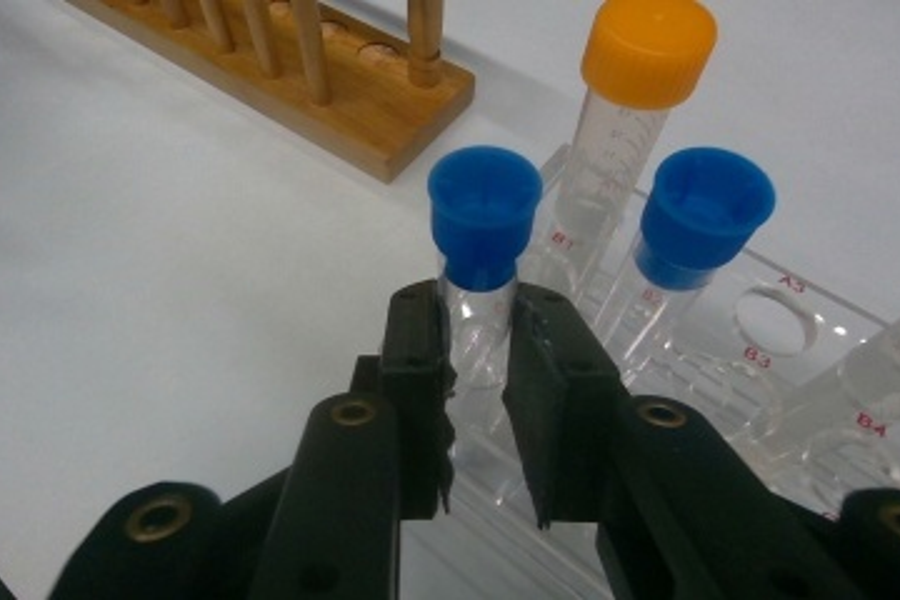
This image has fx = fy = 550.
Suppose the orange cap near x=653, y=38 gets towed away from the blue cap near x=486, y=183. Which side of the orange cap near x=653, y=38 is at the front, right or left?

Right

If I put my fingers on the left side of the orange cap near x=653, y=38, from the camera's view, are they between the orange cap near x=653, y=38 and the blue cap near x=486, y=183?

Yes

